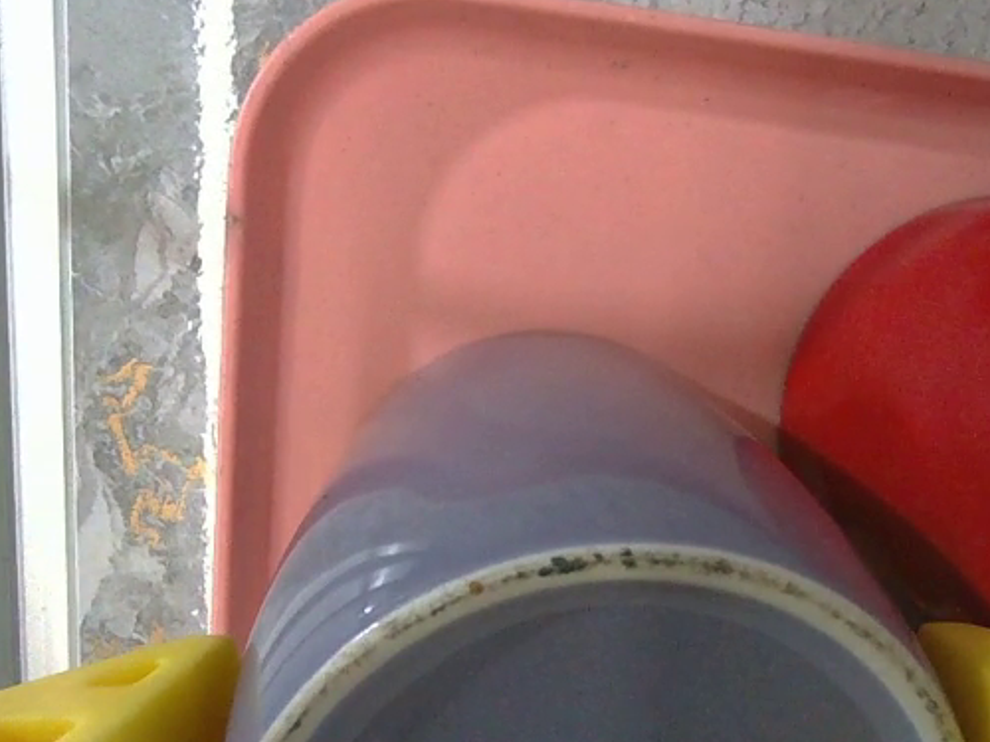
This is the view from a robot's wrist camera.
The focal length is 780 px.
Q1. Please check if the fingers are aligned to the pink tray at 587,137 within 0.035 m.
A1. No

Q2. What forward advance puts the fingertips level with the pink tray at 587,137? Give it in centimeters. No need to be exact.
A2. 8 cm

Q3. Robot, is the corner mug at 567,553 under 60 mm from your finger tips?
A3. Yes

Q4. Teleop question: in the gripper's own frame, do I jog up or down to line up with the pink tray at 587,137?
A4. Up

